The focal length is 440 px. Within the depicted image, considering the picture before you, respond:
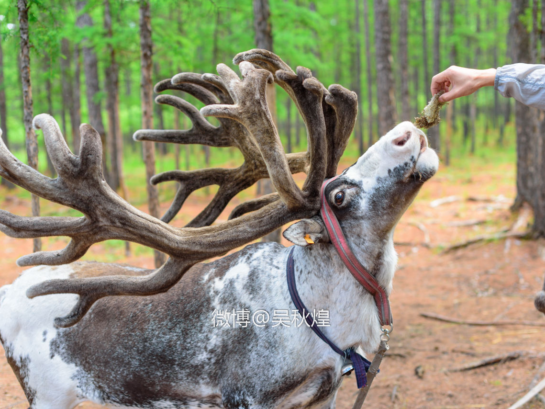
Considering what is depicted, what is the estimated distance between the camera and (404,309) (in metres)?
7.15

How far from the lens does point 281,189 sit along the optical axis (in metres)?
2.72

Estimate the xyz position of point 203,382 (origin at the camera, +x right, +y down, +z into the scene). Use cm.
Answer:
(-43, 111, 271)

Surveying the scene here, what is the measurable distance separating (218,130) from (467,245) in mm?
7600

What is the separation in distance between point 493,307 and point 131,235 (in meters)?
6.13

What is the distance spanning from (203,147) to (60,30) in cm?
2095

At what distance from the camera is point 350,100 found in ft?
9.60

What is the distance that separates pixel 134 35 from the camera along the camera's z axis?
28.0ft

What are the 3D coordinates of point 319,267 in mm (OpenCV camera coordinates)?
(286, 387, 2669)

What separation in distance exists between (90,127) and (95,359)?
151 cm

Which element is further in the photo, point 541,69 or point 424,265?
point 424,265

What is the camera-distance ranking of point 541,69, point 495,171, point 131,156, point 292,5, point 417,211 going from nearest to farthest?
point 541,69, point 292,5, point 417,211, point 495,171, point 131,156

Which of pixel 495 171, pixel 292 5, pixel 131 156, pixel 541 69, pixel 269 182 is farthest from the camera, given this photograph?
pixel 131 156

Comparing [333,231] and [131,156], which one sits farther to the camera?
[131,156]

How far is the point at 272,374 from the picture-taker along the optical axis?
253 centimetres

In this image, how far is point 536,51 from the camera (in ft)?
26.6

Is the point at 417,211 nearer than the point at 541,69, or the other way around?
the point at 541,69

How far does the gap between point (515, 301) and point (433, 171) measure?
18.3 ft

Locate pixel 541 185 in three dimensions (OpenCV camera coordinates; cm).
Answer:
(519, -37, 844)

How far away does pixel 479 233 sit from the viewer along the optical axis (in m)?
10.9

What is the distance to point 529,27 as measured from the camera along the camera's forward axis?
9265 mm

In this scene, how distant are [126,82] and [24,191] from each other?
506 inches

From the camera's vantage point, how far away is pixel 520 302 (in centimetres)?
688
